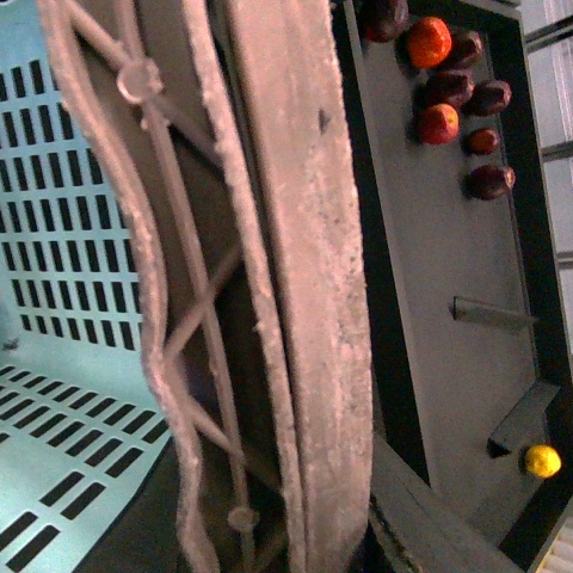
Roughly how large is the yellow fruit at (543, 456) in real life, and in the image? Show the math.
Physical size ≈ 7.1 cm
Edge pixels: (543, 445), (543, 478)
Size in pixels = 478 - 445 = 33 px
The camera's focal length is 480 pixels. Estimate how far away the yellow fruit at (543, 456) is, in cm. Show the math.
Distance from the camera = focal length · physical size / size in pixels = 480 · 7.1 / 33 = 103.3 cm
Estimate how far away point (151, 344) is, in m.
0.075
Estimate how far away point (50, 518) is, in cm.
22.6
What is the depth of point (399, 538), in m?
0.069
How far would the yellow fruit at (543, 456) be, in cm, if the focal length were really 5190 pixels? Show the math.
Distance from the camera = focal length · physical size / size in pixels = 5190 · 7.1 / 33 = 1116.6 cm
